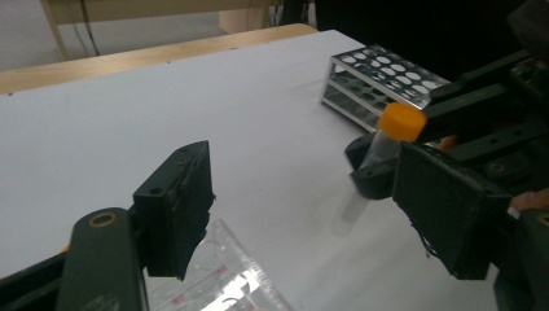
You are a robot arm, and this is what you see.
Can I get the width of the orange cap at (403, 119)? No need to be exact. Around 19 millimeters.
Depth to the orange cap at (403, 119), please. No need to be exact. Around 138 millimeters.
